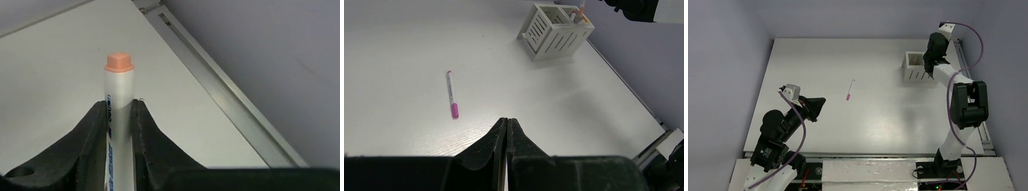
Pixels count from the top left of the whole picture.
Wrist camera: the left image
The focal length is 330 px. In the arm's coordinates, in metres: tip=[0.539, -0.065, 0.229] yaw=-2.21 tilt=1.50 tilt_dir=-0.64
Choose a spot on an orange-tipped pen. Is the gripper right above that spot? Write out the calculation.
Orange-tipped pen: at (117, 83)
Spot straight below the gripper: (119, 109)
Error right in the image ≈ -0.002 m
Error up in the image ≈ 0.002 m
Image right, in the arm's axes = (cos(yaw), sin(yaw)) = (cos(-2.21), sin(-2.21)) = (-0.597, -0.803)
Image up, in the arm's axes = (-sin(yaw), cos(yaw)) = (0.803, -0.597)
Move = error right · image right + error up · image up = -0.002 · (-0.597, -0.803) + 0.002 · (0.803, -0.597) = (0.003, 0.000) m
Target = tip + move = (0.539, -0.065) + (0.003, 0.000) = (0.542, -0.065) m
Distance to move = √(0.003² + 0.000²) = 0.003 m
Lined up (within 0.02 m)? 0.003 < 0.02, so yes
